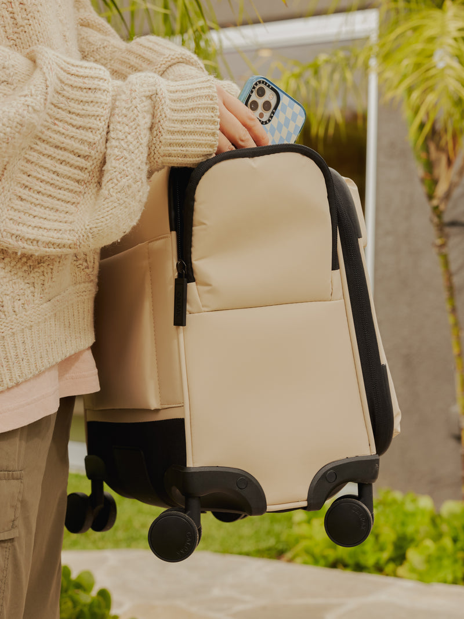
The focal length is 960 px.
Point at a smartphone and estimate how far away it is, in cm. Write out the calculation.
Position in the image: (274, 109)
Endpoints: (247, 80), (297, 136)
Size in the image = √((297 − 247)² + (136 − 80)²) = 75 px
Actual size ≈ 9.6 cm
Depth = focal length × actual size ÷ size in the image = 960 × 9.6 ÷ 75 = 122.9 cm
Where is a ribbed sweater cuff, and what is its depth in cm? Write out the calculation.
Position in the image: (185, 123)
Endpoints: (170, 165), (204, 75)
Size in the image = √((204 − 170)² + (165 − 75)²) = 96 px
Actual size ≈ 10.7 cm
Depth = focal length × actual size ÷ size in the image = 960 × 10.7 ÷ 96 = 107.0 cm
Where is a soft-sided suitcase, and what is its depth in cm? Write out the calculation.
Position in the image: (240, 352)
Endpoints: (191, 553), (271, 148)
Size in the image = √((271 − 191)² + (553 − 148)²) = 413 px
Actual size ≈ 48.3 cm
Depth = focal length × actual size ÷ size in the image = 960 × 48.3 ÷ 413 = 112.3 cm
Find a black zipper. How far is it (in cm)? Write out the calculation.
Position in the image: (365, 330)
Endpoints: (339, 185), (385, 451)
Size in the image = √((385 − 339)² + (451 − 185)²) = 270 px
Actual size ≈ 32.8 cm
Depth = focal length × actual size ÷ size in the image = 960 × 32.8 ÷ 270 = 116.6 cm
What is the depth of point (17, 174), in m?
1.001
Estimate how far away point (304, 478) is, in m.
1.113
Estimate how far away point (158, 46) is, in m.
1.201
